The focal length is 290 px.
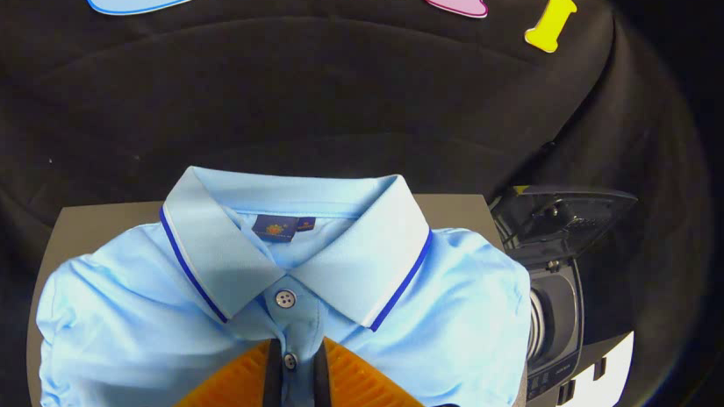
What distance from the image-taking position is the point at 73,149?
469mm

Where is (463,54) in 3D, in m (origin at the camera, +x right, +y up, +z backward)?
(0.260, 0.399, -0.560)

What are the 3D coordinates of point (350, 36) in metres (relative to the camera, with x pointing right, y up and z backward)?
(0.000, 0.385, -0.486)

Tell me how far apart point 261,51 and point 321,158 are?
37.8 cm

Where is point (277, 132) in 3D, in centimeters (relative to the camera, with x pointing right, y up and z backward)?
(-19.7, 20.4, -66.1)

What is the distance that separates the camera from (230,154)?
2.243 ft

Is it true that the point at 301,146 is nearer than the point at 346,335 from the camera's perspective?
No

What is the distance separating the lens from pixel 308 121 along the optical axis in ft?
2.161

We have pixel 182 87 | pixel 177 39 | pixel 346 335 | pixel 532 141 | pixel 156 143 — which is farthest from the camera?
pixel 532 141

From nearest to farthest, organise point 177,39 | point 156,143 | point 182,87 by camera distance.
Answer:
point 177,39 → point 182,87 → point 156,143

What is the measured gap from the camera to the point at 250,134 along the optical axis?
0.646 meters

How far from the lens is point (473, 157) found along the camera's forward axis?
2.975 ft

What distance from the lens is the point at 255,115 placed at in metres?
0.601

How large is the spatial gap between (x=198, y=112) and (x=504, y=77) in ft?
2.516

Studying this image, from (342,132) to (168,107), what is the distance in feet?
1.409

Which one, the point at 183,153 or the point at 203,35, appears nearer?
the point at 203,35

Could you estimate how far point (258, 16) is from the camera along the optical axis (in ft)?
1.304

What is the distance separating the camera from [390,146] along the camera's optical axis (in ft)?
2.609

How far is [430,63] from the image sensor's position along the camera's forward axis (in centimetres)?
57.5

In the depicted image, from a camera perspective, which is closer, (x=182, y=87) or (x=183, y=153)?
(x=182, y=87)

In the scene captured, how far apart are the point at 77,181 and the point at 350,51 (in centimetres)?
89.2

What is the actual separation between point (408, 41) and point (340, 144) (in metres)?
0.359
